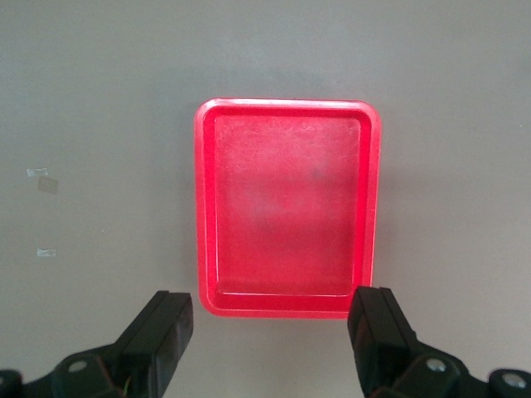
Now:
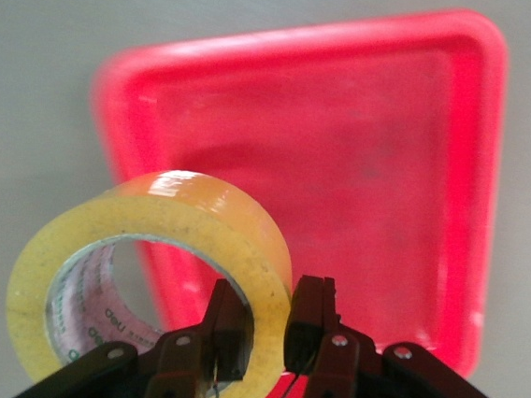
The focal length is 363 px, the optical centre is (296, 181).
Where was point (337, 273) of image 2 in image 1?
[294, 230]
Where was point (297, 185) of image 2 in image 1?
[278, 175]
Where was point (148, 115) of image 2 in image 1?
[213, 128]
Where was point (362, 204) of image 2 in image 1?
[311, 191]
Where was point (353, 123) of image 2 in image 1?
[310, 147]
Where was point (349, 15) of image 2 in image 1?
[312, 97]
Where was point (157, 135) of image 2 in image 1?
[215, 138]
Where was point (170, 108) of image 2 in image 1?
[224, 127]
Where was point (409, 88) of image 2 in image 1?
[339, 134]
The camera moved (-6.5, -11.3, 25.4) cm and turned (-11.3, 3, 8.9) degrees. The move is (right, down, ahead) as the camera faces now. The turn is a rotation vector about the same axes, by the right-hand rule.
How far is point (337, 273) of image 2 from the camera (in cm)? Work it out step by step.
Same point in image 1: (294, 230)
Lens distortion: small
Corrected for the turn = (294, 230) rotated by (11.3, -3, -8.9) degrees = (277, 160)
Shift in y = 160 - 273 = -113 px
Pixels from centre = 160 - 181 = -21 px
Depth = (focal length * move down - pixels from centre * move ahead) / shift = (363 * (-11.3) - (-21) * 25.4) / (-113) = (-4101.9 - (-533.4)) / (-113) = -3568.5 / (-113) = 31.6 cm
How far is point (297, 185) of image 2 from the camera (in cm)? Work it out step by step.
Same point in image 1: (278, 175)
Lens distortion: small
Corrected for the turn = (278, 175) rotated by (11.3, -3, -8.9) degrees = (252, 107)
Shift in y = 107 - 185 = -78 px
Pixels from centre = 107 - 181 = -74 px
Depth = (focal length * move down - pixels from centre * move ahead) / shift = (363 * (-11.3) - (-74) * 25.4) / (-78) = (-4101.9 - (-1879.6)) / (-78) = -2222.3 / (-78) = 28.5 cm
